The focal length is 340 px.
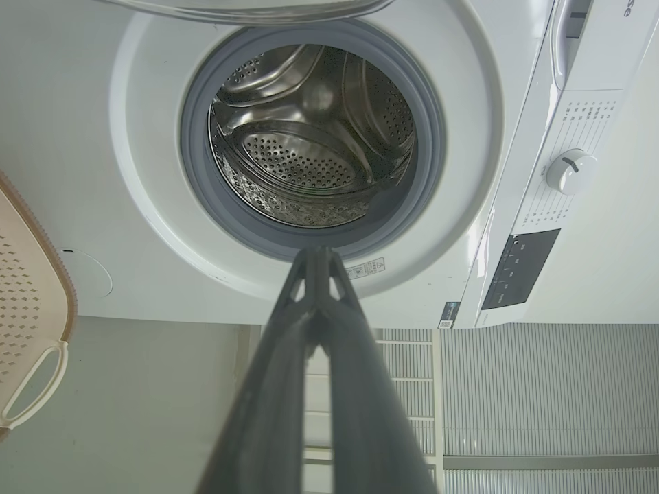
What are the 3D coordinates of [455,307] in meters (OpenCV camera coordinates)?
(0.213, 0.102, 0.577)

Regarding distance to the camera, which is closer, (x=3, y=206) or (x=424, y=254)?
(x=3, y=206)

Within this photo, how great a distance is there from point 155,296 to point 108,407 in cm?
39.9

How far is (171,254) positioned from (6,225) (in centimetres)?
20.2

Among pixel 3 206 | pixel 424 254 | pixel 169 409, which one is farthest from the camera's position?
pixel 169 409

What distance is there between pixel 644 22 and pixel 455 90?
198 mm

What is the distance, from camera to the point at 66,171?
0.446 meters

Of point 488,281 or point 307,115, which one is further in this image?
point 488,281

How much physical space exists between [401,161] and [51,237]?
0.548m

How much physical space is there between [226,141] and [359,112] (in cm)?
18.7

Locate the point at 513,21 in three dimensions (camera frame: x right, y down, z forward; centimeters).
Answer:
(18.5, -22.8, 32.8)

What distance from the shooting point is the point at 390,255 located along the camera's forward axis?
0.535 meters

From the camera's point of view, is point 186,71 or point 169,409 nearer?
point 186,71

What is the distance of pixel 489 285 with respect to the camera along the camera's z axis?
551 millimetres

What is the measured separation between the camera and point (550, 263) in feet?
1.822

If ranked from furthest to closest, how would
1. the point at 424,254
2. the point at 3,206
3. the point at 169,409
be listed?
the point at 169,409
the point at 424,254
the point at 3,206

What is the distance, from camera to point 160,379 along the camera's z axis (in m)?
0.989

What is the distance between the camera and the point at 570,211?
48.4 cm

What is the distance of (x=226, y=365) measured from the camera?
1.537 metres

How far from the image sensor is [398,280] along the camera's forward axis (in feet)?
1.804

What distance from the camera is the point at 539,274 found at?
0.555 m

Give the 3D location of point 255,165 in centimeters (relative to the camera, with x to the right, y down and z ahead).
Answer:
(-11.0, -12.0, 49.2)

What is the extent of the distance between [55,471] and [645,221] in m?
1.119
